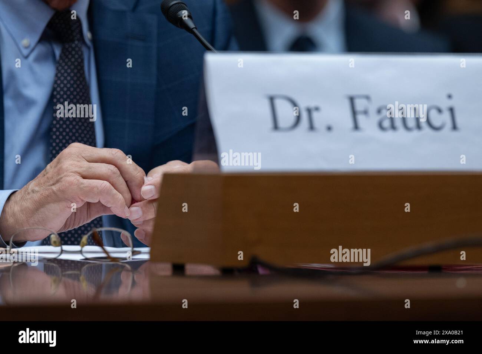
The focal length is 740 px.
longest side of the eyeglasses at (86,243)	131 mm.
closer: the eyeglasses at (86,243) or the dark tie in background at (71,94)	The eyeglasses.
